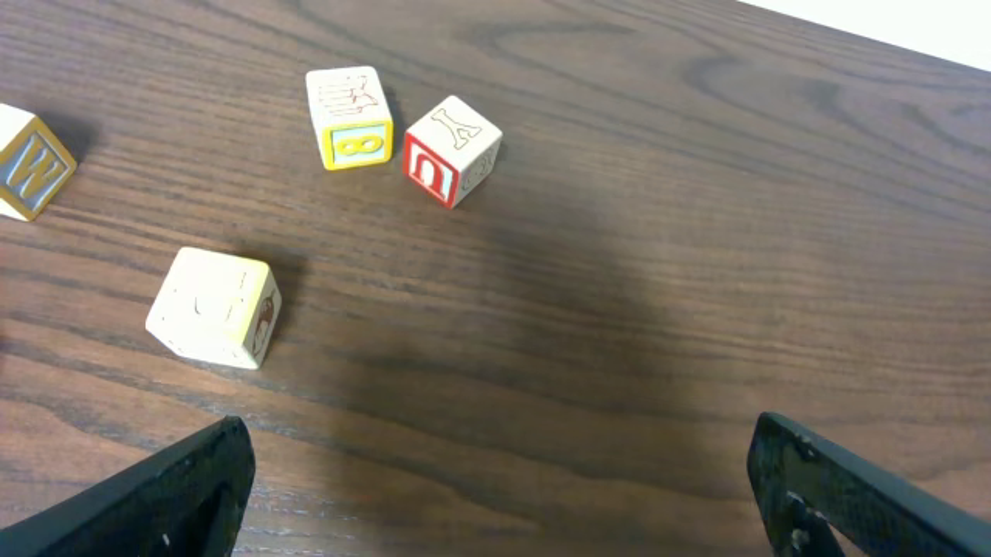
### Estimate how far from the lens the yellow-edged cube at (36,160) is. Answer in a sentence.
That's 18.0cm.

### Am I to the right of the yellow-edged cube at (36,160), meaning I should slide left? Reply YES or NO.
YES

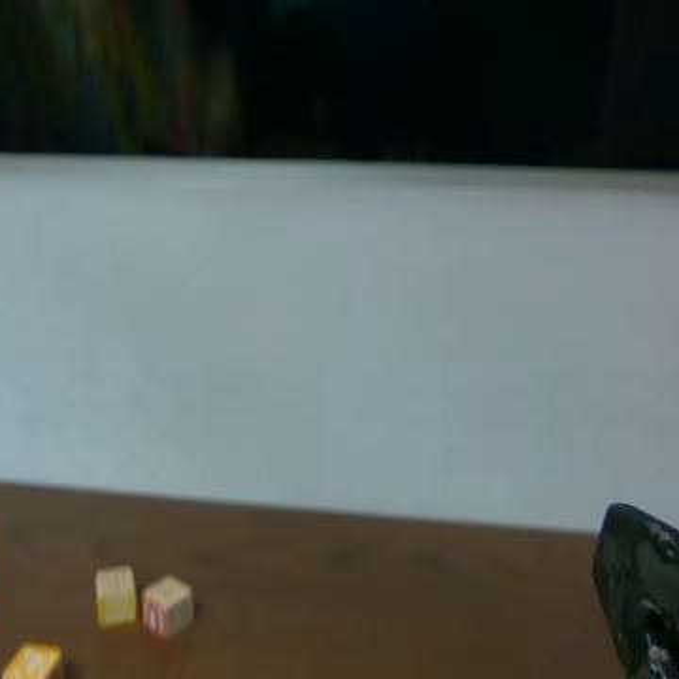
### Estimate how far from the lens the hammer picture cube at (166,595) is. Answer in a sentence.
That's 49.6cm.

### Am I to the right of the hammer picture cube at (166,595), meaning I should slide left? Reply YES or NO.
YES

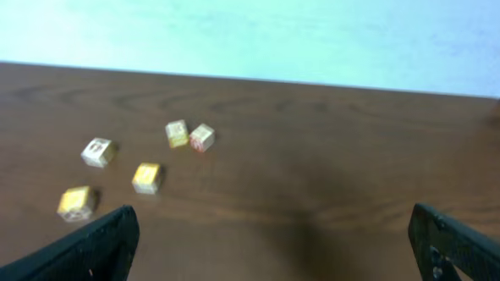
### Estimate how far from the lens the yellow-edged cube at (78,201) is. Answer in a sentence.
That's 37.9cm.

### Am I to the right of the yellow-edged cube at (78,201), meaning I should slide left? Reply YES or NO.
YES

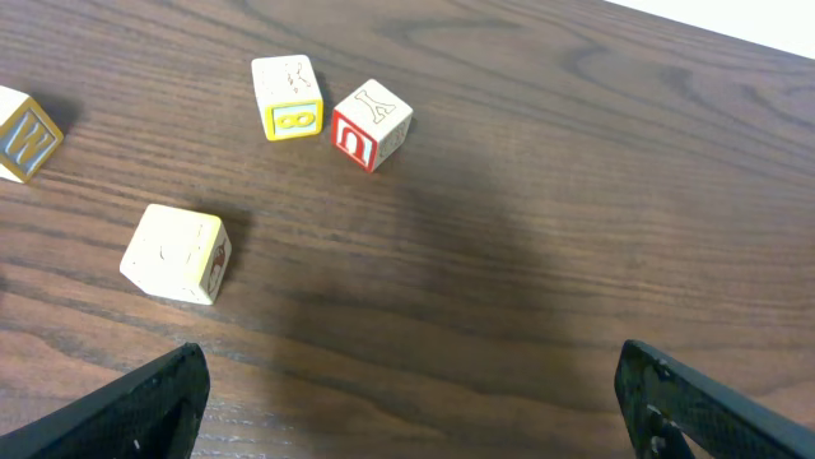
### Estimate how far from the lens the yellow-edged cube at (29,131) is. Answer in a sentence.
That's 18.0cm.

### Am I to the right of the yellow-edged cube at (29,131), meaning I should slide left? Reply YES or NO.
YES

